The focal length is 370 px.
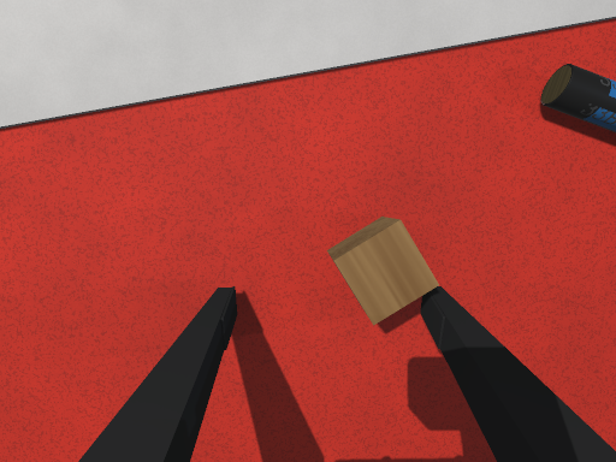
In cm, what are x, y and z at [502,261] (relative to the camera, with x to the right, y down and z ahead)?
(9.4, 1.5, 17.8)

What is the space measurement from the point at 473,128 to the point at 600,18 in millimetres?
74

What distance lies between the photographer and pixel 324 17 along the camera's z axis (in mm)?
164

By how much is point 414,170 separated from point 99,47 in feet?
0.494

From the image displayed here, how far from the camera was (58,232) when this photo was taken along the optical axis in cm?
16.9

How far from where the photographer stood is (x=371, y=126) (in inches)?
6.71

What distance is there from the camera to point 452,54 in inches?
6.67

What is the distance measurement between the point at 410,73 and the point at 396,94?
0.037ft

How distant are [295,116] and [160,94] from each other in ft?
0.198

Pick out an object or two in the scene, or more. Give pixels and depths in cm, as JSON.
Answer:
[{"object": "block", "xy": [383, 267], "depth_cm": 14.5}]

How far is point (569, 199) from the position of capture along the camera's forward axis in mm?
177

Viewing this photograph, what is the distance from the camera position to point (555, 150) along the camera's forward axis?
0.573 feet

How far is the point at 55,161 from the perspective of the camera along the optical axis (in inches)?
6.56

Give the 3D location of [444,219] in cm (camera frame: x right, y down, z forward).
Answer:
(6.5, -0.5, 17.5)

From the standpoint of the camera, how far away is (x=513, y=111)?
172 millimetres
